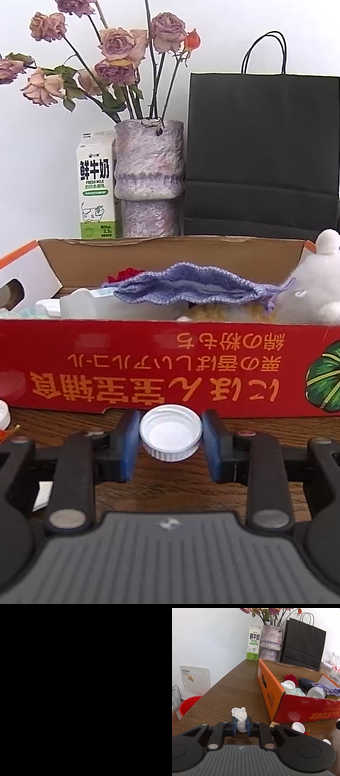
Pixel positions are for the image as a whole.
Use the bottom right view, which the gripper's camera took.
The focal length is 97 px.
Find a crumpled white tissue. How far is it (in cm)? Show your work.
Position in the image: (240, 718)
Endpoints: (238, 707), (243, 732)
Span in the image = sqrt((243 - 238)^2 + (732 - 707)^2) = 25 px
Actual span: about 3.7 cm
Depth = focal length * actual span / span in the image = 97 * 3.7 / 25 = 14.4 cm
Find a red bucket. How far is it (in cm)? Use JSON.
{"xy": [189, 704], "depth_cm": 91.0}
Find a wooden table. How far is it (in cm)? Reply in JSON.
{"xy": [229, 688], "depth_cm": 27.4}
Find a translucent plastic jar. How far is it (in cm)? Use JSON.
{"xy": [316, 692], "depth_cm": 16.9}
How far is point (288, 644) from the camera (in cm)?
45.4
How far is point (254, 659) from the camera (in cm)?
58.2
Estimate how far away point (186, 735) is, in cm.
7.0
